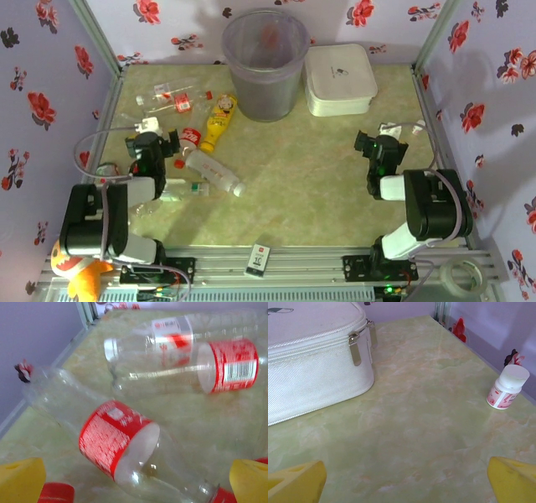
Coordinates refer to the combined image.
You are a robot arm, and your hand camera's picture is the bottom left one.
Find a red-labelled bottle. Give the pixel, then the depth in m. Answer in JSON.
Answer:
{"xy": [120, 445], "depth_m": 0.141}

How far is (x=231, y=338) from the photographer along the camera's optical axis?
23.7 cm

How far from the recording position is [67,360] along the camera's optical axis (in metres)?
0.327

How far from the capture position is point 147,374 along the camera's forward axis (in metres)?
0.228

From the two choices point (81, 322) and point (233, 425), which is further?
point (81, 322)

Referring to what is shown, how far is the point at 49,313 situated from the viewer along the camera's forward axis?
365 millimetres

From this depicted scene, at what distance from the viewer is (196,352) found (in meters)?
0.220

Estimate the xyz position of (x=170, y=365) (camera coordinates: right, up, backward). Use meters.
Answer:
(0.045, 0.046, -0.229)

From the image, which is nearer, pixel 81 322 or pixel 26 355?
pixel 26 355

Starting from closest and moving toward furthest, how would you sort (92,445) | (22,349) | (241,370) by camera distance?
1. (92,445)
2. (241,370)
3. (22,349)

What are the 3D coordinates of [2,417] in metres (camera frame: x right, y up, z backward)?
(-0.215, -0.024, -0.304)

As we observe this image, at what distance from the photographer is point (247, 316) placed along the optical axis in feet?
0.818

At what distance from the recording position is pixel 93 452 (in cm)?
15.4

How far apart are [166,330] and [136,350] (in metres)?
0.046

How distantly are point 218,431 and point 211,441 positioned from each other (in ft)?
0.052

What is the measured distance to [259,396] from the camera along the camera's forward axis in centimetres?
22.7

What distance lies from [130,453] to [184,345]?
0.161m

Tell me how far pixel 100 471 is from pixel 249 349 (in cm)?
20.1
